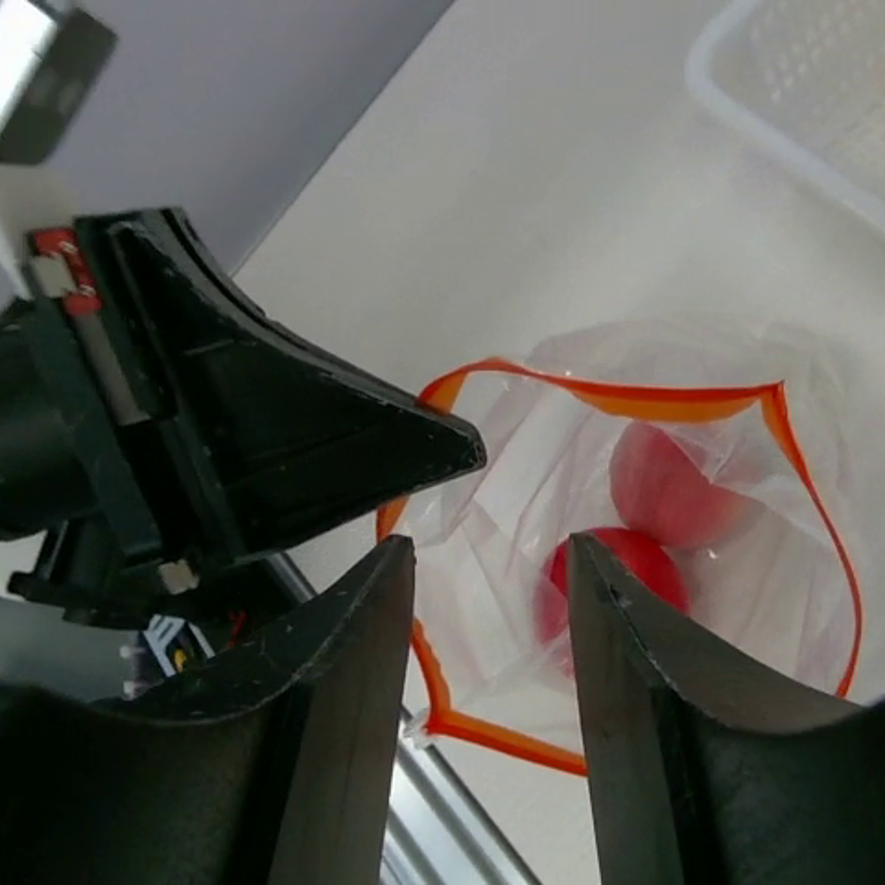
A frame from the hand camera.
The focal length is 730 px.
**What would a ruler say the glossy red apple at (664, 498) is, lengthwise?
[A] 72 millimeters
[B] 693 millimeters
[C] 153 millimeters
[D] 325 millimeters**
A

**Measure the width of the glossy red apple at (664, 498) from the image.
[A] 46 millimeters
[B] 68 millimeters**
A

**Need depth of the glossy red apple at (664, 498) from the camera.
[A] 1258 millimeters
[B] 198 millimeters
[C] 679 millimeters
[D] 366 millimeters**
D

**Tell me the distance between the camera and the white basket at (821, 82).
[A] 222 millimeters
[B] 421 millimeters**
B

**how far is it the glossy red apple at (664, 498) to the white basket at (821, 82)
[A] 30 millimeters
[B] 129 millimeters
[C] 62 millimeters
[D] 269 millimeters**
D

